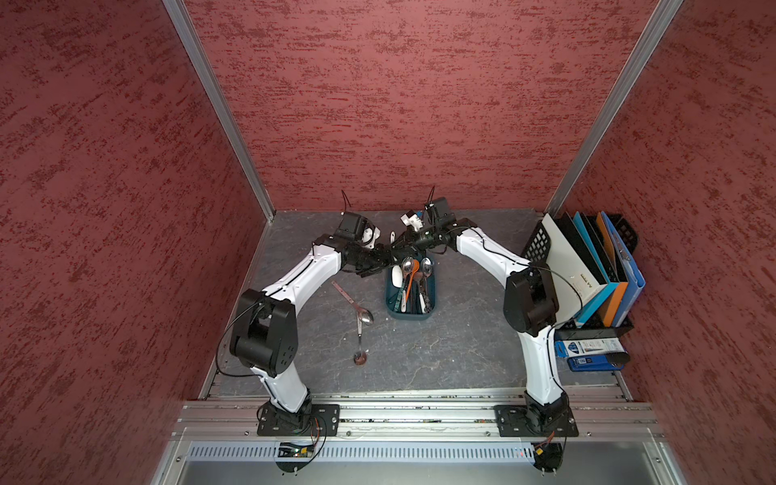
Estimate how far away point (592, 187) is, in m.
1.020
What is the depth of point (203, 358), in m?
0.856
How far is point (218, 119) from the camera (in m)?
0.913
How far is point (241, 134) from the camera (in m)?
0.991
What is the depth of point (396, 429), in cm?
74.4
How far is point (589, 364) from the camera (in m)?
0.821
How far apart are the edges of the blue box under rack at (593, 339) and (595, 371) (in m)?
0.090
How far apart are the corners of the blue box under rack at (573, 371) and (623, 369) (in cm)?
15.3
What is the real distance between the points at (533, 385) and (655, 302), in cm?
42.0
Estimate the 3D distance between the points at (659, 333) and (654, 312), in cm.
5.3
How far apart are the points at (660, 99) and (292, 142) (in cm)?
107.5
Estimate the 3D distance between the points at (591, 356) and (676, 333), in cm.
20.6
